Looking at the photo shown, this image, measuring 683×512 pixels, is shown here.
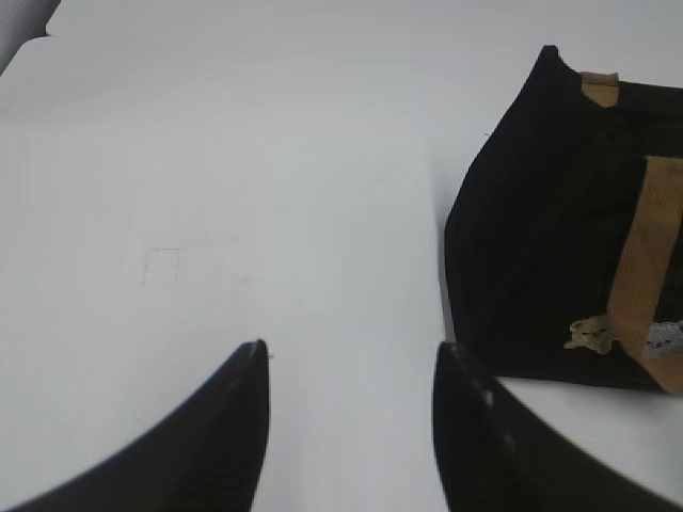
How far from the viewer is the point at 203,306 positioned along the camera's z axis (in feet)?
1.403

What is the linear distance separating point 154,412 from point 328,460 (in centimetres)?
12.5

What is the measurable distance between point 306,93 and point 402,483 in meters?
0.466

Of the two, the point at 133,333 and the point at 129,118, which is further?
the point at 129,118

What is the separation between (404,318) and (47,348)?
0.274m

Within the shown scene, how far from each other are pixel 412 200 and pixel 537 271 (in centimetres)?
21.7

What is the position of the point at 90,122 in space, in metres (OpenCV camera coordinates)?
(-0.277, -0.130, 0.578)

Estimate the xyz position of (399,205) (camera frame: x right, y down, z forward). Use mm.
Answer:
(56, -36, 524)

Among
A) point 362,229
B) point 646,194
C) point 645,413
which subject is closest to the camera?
point 646,194

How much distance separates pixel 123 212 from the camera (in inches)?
19.33

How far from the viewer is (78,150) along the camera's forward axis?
0.545 meters

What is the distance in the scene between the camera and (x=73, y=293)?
427 millimetres

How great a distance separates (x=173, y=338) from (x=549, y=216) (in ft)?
0.935

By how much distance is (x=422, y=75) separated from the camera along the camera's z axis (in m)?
0.692

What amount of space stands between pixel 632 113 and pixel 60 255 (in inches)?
17.53

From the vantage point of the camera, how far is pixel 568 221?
30.5 centimetres

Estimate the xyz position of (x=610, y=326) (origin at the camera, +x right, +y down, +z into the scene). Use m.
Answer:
(0.174, 0.056, 0.344)

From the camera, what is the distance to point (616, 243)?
0.306 m

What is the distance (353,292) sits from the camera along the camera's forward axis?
446 mm

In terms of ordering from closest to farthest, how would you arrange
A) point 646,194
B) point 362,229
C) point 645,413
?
point 646,194 < point 645,413 < point 362,229

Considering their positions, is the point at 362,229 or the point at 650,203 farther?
the point at 362,229

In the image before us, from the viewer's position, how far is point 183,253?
1.521ft
